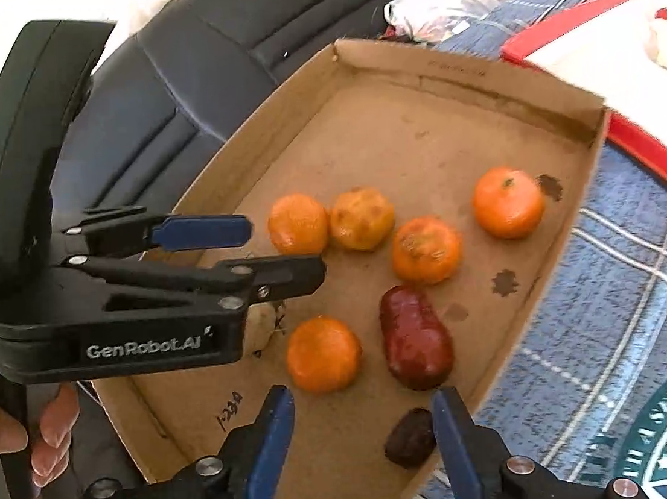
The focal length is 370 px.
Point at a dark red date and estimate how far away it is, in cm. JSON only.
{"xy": [419, 351], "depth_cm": 14.7}
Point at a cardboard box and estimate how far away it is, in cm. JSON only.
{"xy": [412, 122], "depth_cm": 22.6}
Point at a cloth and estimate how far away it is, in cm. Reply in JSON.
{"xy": [651, 332], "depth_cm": 13.7}
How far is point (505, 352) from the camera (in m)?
0.13
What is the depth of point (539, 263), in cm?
17.0
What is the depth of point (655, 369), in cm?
13.0
